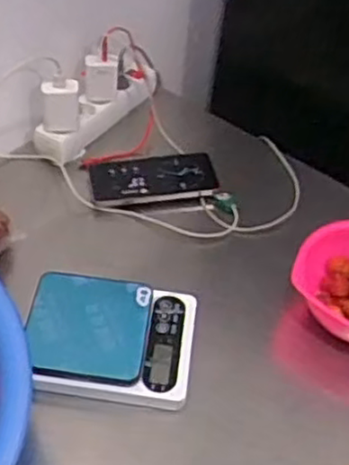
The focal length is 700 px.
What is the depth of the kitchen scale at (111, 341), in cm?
73.6
